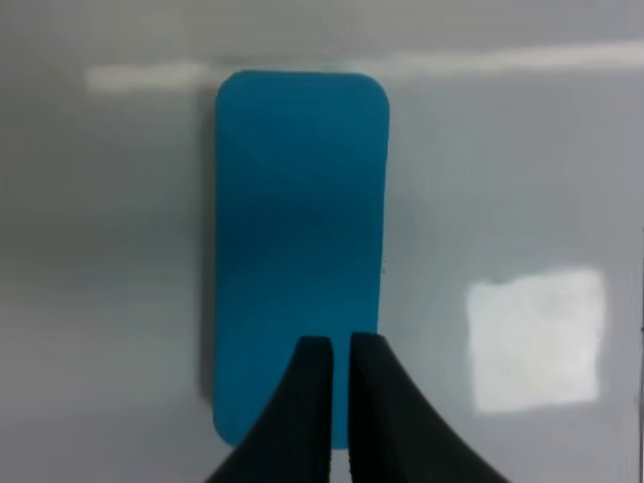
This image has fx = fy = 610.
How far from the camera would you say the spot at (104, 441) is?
Maybe 3.6in.
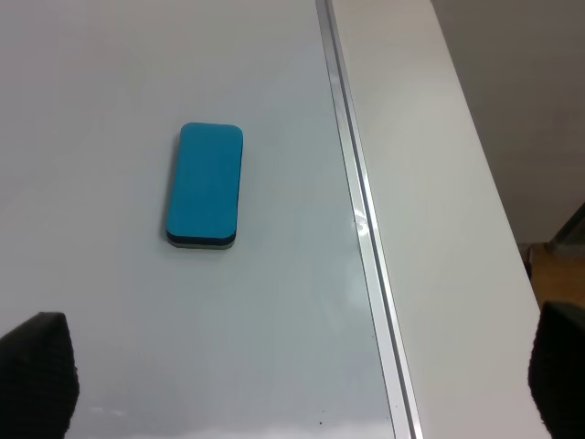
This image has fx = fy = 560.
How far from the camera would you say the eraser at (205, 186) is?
Maybe 17.3in.
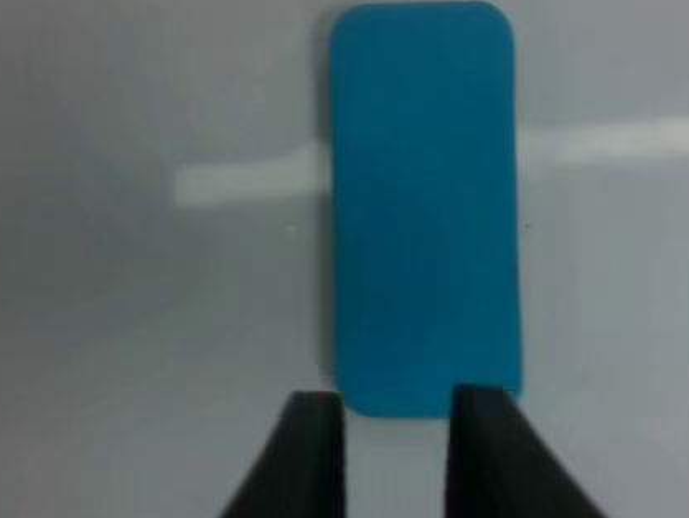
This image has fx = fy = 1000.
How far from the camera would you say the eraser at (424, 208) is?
Maybe 11.0in.
